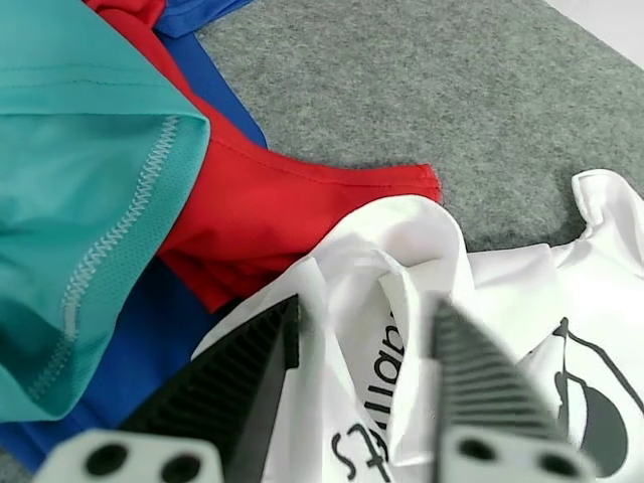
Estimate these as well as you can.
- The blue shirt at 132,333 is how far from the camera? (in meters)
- Roughly 0.168 meters from the viewpoint.
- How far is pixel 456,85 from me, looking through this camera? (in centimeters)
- I'd say 26.2 centimeters.
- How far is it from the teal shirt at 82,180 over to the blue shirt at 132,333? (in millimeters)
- ~57 millimeters
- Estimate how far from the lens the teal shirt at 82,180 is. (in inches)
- It's 5.9 inches away.
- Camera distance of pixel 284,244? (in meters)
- The depth is 0.166 meters.
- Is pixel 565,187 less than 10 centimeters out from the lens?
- No.
